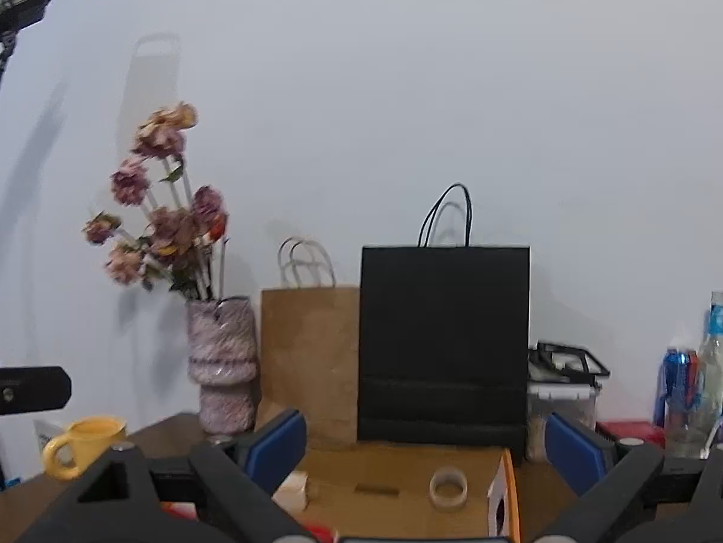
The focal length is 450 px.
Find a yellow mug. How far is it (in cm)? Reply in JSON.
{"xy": [88, 437], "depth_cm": 45.3}
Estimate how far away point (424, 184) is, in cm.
74.2
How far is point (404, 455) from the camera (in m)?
0.542
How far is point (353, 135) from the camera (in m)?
0.755
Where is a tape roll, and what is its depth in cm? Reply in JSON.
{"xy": [447, 475], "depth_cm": 52.8}
